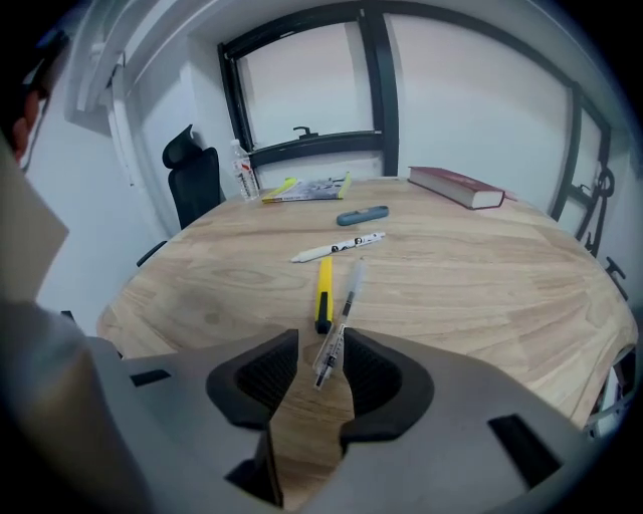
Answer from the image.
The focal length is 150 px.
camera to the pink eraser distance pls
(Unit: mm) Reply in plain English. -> I'd need a view that shows the pink eraser, and this one doesn't.
Let me know the depth of the surface at (412, 242). (Unit: mm) Reply in plain English. -> 204 mm from the camera.
Work out how far the surface at (201, 269) is from the camera's viewpoint. (Unit: mm) Reply in plain English. -> Maybe 224 mm.
Is the yellow-edged booklet more distant from the camera than 1000 mm? Answer yes or no. -> No
Point to a white pen, then give the depth in mm. -> (340, 247), 207 mm
